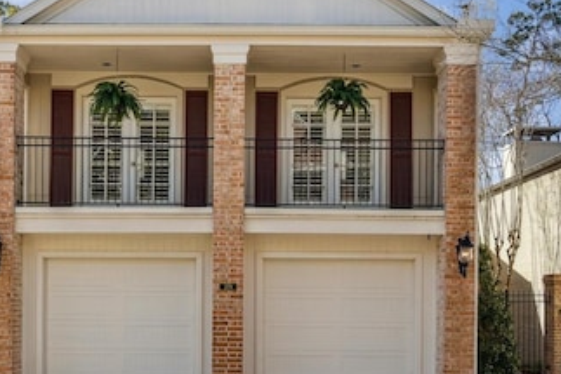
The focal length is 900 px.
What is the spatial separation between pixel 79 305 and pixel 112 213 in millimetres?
1561

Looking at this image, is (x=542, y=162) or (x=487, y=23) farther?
(x=542, y=162)

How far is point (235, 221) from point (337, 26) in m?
2.93

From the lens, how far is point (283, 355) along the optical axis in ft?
41.9

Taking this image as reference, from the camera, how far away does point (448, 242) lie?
12338 mm

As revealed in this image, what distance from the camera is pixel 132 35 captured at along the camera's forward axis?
1191 centimetres

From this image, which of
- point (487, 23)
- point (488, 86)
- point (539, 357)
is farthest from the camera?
point (488, 86)

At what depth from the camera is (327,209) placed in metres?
12.3

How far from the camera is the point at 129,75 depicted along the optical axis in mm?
13393

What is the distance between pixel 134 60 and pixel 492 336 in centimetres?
643

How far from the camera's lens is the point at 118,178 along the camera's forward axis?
13301mm

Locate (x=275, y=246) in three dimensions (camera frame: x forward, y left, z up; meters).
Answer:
(12.83, 0.08, -0.83)

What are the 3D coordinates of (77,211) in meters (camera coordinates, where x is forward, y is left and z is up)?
(12.07, 2.75, -0.33)

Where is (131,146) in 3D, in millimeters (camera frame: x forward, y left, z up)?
(12132, 2028, 542)

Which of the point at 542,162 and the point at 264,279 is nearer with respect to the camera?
the point at 264,279

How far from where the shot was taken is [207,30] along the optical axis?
1192cm

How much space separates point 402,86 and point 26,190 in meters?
5.79

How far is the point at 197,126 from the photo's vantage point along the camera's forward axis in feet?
44.0

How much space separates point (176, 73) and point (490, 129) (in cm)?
1090

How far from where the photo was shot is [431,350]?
12713 mm

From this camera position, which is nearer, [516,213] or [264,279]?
[264,279]

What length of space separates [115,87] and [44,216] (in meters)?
2.04

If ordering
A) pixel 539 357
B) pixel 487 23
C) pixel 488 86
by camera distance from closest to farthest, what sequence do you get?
pixel 487 23
pixel 539 357
pixel 488 86
